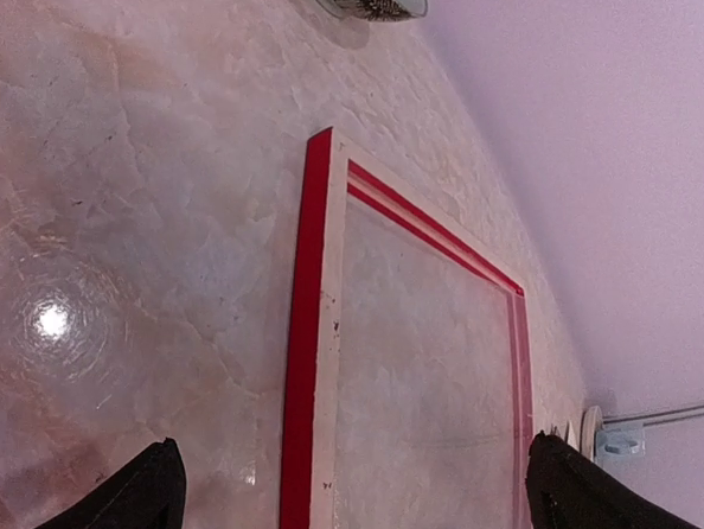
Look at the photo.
Distance from camera to pixel (703, 330) minus distance to pixel (302, 255): what is it?
Answer:
39.2 centimeters
Would pixel (337, 495) be more than 40 centimeters from the camera in this shot?
Answer:
no
Please give distance of pixel (384, 445) from pixel (703, 330).
Answer:
75.9 centimeters
camera to pixel (384, 445) distance pls
Answer:
23.6 centimeters
What's the depth of pixel (506, 80) in this frame?
Answer:
49.7 centimeters
am i right that pixel (513, 6) is further from camera than pixel (125, 229)
Answer:
yes
distance pixel (302, 255) and pixel (513, 6)
Answer:
44.5 centimeters
Measure how far pixel (337, 495) and pixel (125, 229) are from each other.
Answer:
16.6 centimeters
